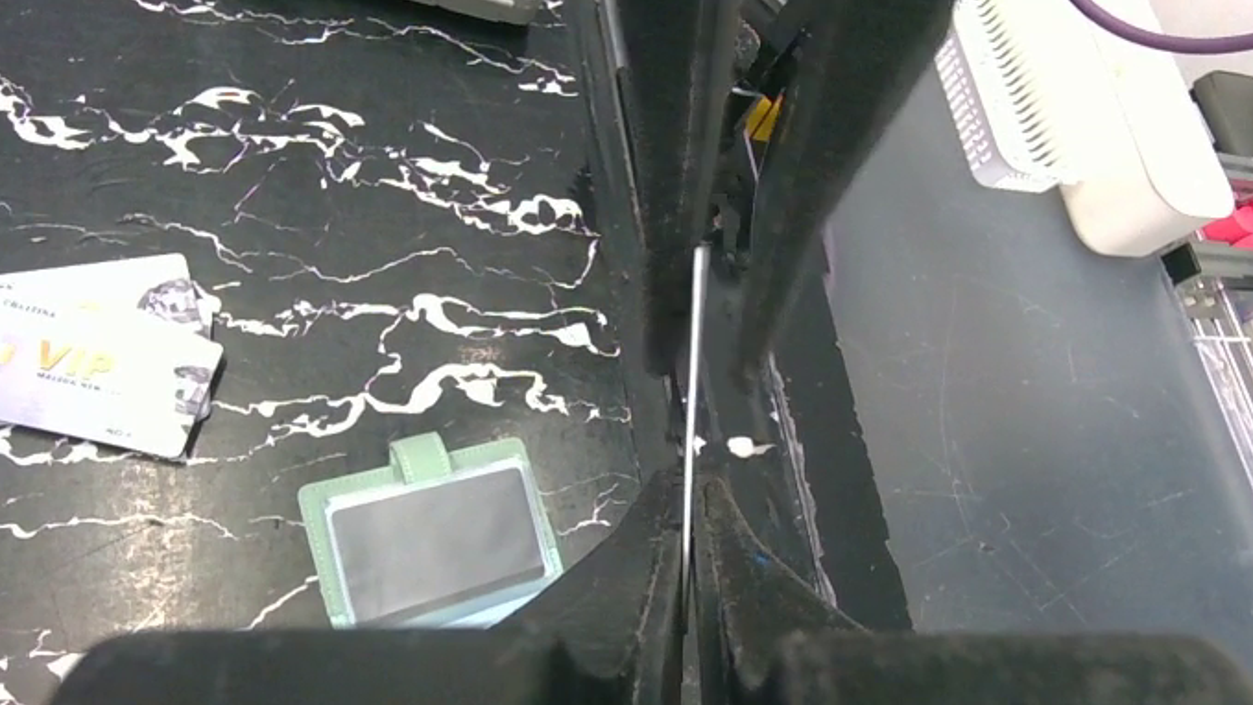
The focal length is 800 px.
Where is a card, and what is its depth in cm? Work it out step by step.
Location: (78, 373)
Endpoints: (62, 435), (89, 312)
Apparent span = √((89 - 62)² + (435 - 312)²) = 126 px
Physical span ≈ 5.3 cm
Depth = focal length × physical span / apparent span = 800 × 5.3 / 126 = 33.7 cm
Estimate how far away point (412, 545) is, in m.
0.355
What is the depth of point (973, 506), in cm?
51.8
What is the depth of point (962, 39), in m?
0.659
